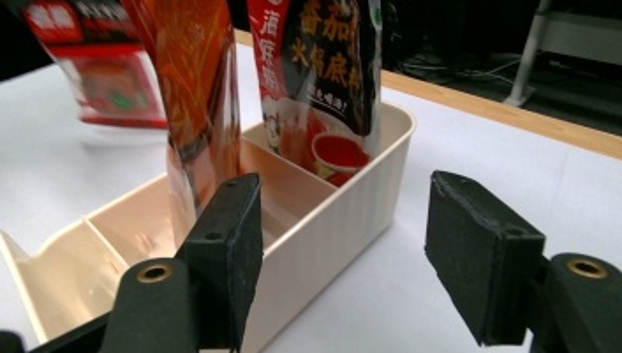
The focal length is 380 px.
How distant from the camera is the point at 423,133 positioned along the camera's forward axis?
1.302 ft

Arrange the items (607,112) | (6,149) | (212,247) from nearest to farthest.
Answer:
(212,247) → (6,149) → (607,112)

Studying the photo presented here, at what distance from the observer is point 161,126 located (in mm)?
415

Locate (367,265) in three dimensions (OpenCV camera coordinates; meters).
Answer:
(0.041, 0.064, 0.275)

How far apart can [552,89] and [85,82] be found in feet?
6.309

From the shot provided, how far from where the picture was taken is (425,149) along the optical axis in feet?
1.238

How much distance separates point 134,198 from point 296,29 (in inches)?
6.41

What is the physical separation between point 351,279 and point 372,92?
132mm

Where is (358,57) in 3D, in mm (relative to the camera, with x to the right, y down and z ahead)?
(24, -61, 194)

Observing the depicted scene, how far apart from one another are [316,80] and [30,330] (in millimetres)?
251

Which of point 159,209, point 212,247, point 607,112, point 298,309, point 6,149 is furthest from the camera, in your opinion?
point 607,112

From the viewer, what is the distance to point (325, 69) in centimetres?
23.3

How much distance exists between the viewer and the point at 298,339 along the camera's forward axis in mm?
237

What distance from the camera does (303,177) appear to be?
269mm

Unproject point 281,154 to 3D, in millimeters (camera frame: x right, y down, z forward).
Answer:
(-24, -18, 314)

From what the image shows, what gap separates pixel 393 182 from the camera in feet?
0.849

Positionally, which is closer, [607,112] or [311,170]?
[311,170]

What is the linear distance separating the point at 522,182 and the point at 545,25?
4.702ft

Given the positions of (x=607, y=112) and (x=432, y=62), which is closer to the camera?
(x=607, y=112)

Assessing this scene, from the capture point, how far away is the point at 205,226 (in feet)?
0.247

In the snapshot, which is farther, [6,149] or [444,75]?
[444,75]

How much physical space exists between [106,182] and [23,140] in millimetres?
152

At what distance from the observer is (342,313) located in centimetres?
24.8
